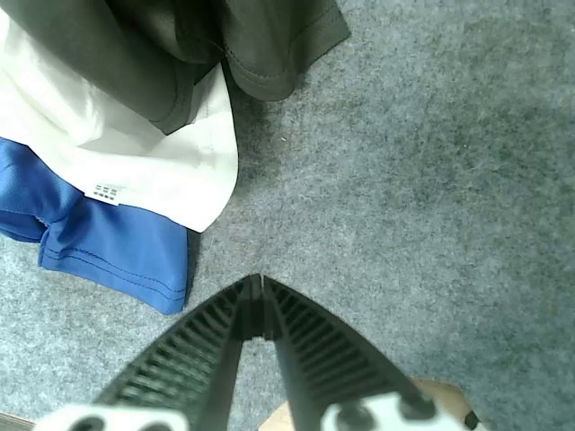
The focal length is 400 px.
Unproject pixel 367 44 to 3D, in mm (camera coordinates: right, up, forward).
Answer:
(45, 97, 229)

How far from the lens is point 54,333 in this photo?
0.913 ft

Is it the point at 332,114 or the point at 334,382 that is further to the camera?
the point at 332,114

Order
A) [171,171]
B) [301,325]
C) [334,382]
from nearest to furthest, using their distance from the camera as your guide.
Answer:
[334,382]
[301,325]
[171,171]

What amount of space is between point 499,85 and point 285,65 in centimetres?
11.7

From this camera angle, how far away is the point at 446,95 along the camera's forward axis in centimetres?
22.4

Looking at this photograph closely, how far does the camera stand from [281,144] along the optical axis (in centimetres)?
24.2

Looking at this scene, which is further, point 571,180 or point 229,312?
point 571,180

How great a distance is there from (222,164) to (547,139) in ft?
0.567

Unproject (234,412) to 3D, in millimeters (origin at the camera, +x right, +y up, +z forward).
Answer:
(-33, -125, 259)

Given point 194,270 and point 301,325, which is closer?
point 301,325

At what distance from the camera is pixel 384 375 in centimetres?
8.7

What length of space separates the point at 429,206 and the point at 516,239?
4.9 centimetres

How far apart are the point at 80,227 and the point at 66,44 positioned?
0.148 metres

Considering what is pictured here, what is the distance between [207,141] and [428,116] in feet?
0.402

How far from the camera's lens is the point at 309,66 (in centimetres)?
23.5

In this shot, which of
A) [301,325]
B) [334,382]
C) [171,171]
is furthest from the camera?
[171,171]

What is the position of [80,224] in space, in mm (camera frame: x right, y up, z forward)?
(-129, -5, 256)

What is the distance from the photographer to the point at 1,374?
287 mm

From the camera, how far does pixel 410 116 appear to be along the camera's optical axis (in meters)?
0.228

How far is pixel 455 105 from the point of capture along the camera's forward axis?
22.4 centimetres

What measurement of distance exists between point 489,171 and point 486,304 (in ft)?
0.244

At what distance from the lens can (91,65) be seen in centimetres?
14.5
